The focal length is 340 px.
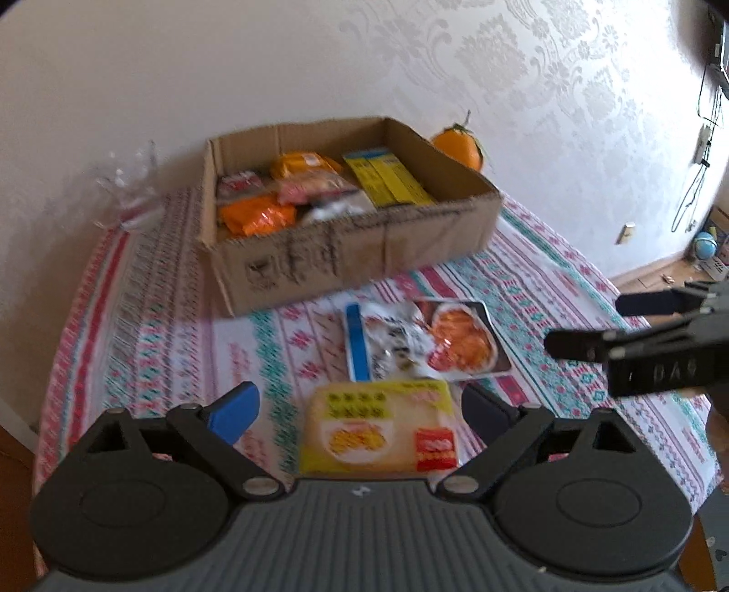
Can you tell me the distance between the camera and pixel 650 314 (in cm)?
18.6

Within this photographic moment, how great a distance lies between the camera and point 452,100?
458mm

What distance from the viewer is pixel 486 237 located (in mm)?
298

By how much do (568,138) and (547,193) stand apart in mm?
146

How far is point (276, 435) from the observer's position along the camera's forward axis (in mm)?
189

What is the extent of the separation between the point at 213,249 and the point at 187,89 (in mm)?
288

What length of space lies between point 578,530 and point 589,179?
942 millimetres

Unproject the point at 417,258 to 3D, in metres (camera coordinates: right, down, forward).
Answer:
(0.048, -0.039, 0.282)

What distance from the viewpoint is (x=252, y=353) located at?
232 millimetres

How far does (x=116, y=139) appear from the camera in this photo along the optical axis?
315mm

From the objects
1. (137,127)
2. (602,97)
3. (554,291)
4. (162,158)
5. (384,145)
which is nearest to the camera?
(554,291)

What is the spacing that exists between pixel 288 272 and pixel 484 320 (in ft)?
0.515

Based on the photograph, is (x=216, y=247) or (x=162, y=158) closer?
(x=216, y=247)

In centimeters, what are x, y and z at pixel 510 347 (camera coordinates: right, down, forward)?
(11.6, 3.2, 24.4)

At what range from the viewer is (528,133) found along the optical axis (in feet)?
1.788

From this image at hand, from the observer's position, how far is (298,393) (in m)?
0.212

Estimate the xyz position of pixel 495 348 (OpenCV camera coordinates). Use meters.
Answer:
(0.100, 0.032, 0.240)

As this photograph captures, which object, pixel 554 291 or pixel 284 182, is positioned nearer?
pixel 554 291

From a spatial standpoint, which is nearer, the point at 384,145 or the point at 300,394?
the point at 300,394

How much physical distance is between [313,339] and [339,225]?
0.083m

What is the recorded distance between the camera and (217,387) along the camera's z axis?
0.690 feet

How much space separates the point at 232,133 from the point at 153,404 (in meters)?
0.330

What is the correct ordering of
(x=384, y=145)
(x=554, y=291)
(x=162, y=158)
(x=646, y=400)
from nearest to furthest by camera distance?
(x=646, y=400)
(x=554, y=291)
(x=162, y=158)
(x=384, y=145)
